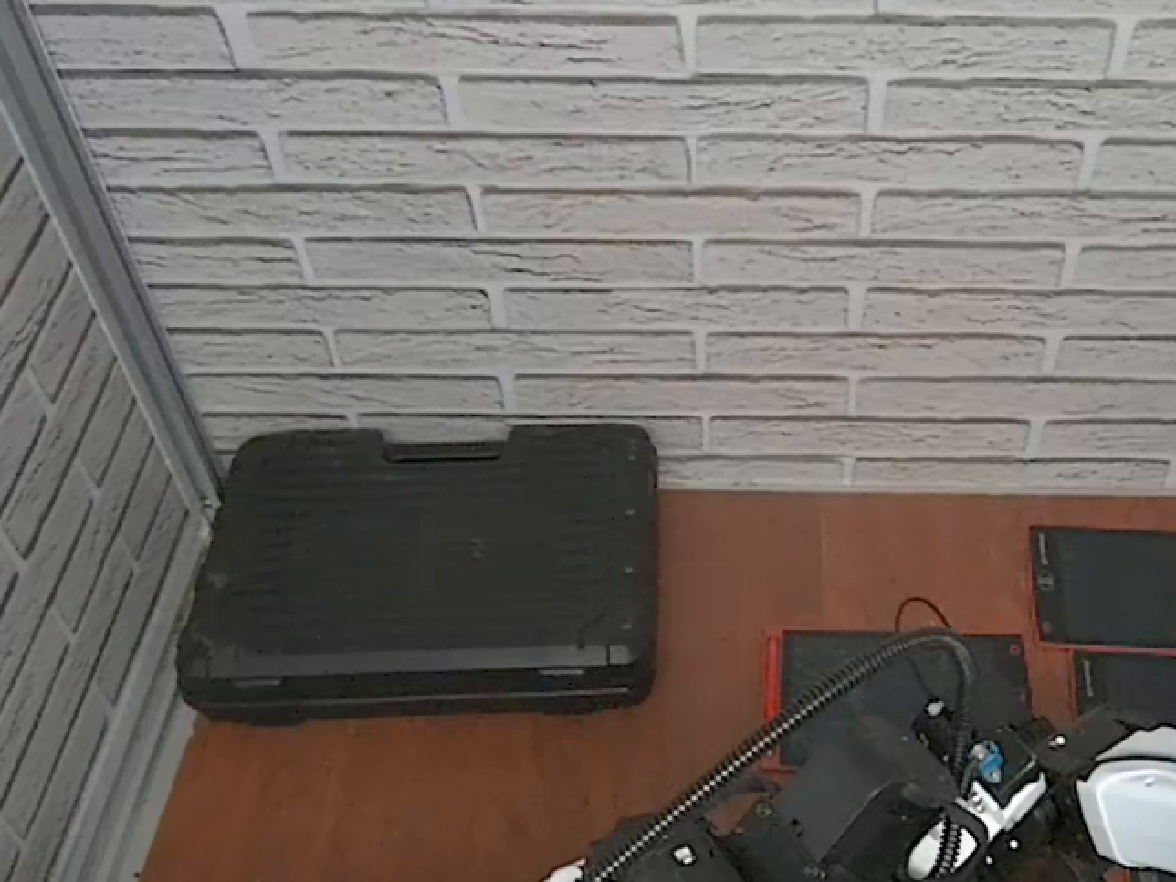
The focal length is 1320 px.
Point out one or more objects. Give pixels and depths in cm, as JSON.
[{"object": "red tablet", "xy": [1160, 588], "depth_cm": 116.1}, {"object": "red tablet", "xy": [917, 722], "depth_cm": 81.8}, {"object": "black plastic tool case", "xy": [340, 572], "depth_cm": 106.9}]
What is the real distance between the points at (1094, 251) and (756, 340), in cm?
29.1
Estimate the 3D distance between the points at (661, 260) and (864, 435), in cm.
25.8
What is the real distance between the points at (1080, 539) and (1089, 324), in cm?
19.2
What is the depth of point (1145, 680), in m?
1.10
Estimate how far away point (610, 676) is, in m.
1.03
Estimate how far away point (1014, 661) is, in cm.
111.1
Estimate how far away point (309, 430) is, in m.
1.21
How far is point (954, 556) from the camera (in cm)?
119.3
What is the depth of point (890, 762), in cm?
58.5
